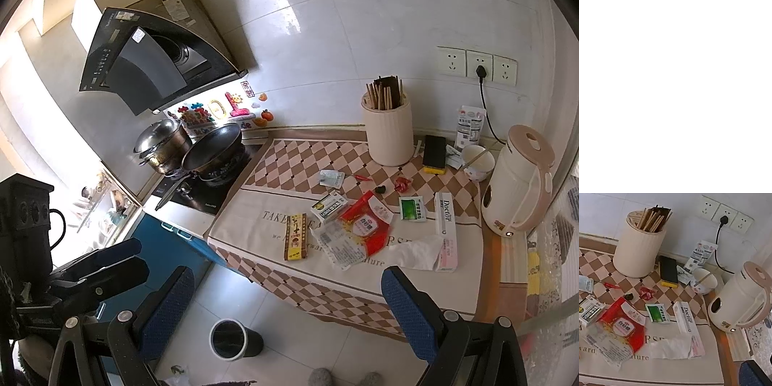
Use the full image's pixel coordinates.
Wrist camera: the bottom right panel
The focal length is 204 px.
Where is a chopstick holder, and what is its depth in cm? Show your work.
Pixel: (639, 247)
Endpoints: (621, 233), (660, 246)
Span in pixels = √((660 − 621)² + (246 − 233)²) = 41 px
Physical span ≈ 14.0 cm
Depth = focal length × physical span ÷ span in pixels = 204 × 14.0 ÷ 41 = 69.7 cm
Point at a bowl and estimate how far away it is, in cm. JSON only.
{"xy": [704, 281], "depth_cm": 79.3}
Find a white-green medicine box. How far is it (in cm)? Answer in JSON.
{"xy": [587, 311], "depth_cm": 57.7}
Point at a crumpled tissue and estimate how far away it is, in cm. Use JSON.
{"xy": [674, 347], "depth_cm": 59.7}
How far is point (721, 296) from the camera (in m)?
0.697
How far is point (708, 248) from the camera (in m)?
0.786
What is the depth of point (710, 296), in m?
0.813
